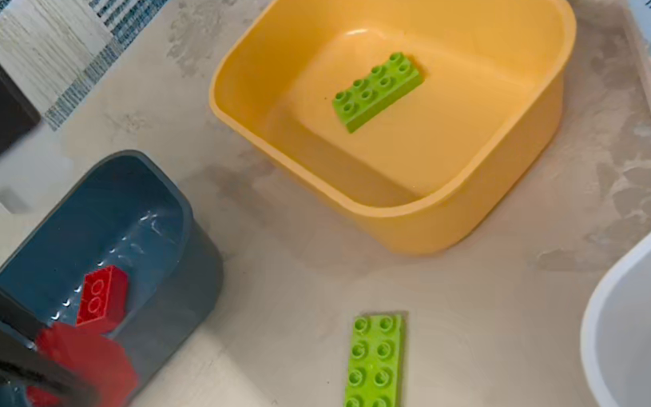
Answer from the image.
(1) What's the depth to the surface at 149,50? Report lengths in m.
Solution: Approximately 0.668 m.
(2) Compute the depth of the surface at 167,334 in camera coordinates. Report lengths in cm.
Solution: Looks like 38.1 cm.
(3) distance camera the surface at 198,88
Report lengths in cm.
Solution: Around 58.1 cm.
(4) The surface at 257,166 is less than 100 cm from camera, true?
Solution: Yes
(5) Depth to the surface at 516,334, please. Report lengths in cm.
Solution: It's about 30.9 cm away.
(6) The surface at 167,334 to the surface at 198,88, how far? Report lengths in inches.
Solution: Straight line: 11.1 in.
